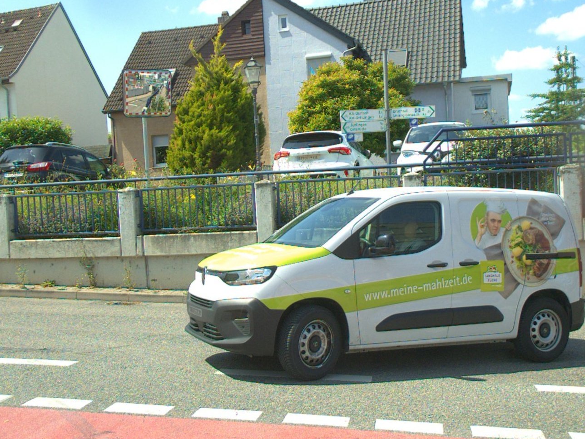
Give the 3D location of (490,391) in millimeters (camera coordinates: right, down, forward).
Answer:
(1773, 1465, 6549)

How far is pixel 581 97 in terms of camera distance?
52.6m

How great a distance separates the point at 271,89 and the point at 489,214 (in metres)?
26.6

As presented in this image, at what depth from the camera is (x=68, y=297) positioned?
43.0 ft

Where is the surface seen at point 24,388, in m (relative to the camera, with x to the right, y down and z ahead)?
(-2.35, 1.41, 6.45)

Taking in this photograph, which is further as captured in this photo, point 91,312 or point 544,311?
point 91,312

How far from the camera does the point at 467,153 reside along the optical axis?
43.2 ft

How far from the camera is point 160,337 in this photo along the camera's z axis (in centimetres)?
901

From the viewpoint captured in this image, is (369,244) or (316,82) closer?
(369,244)

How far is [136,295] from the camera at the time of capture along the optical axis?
12875 millimetres

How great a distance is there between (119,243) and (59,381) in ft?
22.5

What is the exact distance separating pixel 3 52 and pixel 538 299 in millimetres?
39298

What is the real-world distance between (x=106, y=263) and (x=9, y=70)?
29.5 m

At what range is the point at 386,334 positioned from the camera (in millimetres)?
7143

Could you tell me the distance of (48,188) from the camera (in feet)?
49.8

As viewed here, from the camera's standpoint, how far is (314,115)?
87.9 feet

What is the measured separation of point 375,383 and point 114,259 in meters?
7.83

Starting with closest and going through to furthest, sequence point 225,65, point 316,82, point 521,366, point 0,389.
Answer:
point 0,389 < point 521,366 < point 316,82 < point 225,65

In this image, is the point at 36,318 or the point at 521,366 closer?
the point at 521,366

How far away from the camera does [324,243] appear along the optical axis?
23.8 feet

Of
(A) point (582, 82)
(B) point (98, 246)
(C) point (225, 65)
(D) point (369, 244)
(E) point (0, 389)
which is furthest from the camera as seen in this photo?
(A) point (582, 82)

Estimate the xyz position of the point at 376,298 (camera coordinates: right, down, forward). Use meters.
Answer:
(0.82, 0.73, 7.10)

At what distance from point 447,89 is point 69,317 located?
23.9 metres
